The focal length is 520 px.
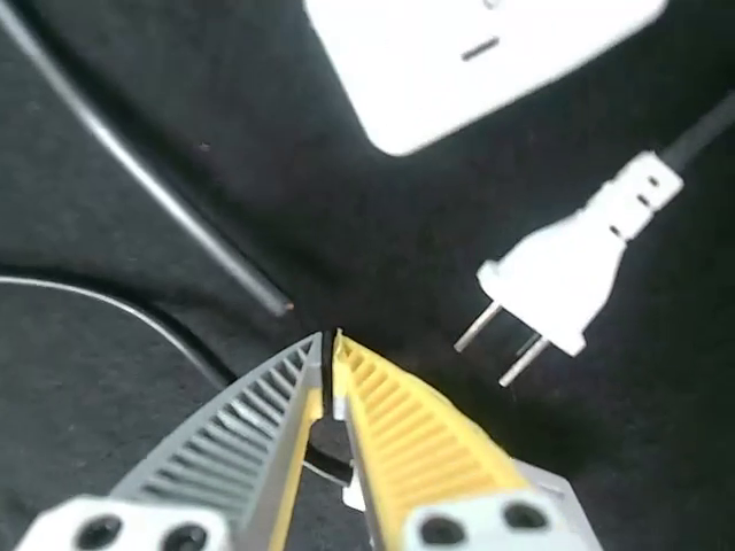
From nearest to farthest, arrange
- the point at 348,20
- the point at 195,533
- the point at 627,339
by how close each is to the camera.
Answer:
1. the point at 195,533
2. the point at 348,20
3. the point at 627,339

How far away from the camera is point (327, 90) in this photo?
107 mm

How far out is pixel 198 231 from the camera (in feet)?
0.378

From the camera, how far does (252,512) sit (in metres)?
0.078

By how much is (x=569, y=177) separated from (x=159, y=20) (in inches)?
3.54

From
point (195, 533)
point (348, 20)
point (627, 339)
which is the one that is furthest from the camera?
point (627, 339)

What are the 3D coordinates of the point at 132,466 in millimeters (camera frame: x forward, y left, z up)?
(145, 65, -53)

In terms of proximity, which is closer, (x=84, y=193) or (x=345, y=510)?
(x=84, y=193)

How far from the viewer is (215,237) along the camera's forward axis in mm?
116

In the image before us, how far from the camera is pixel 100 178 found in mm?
116

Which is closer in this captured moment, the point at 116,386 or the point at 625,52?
the point at 625,52

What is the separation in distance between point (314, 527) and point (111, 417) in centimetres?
6.4

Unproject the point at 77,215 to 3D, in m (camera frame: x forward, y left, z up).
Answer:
(0.120, 0.066, 0.014)

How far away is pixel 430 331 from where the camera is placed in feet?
0.410

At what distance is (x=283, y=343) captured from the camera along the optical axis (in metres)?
0.129

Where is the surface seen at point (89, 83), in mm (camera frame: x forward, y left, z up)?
(109, 58, 41)

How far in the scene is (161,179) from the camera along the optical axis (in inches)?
4.51

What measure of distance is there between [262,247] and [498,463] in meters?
0.068

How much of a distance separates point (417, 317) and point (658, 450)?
0.072 m

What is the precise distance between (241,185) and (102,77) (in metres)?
0.035

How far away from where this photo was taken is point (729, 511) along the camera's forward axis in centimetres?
13.9

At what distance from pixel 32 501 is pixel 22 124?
4.27 inches

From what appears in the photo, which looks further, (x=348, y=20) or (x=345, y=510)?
(x=345, y=510)
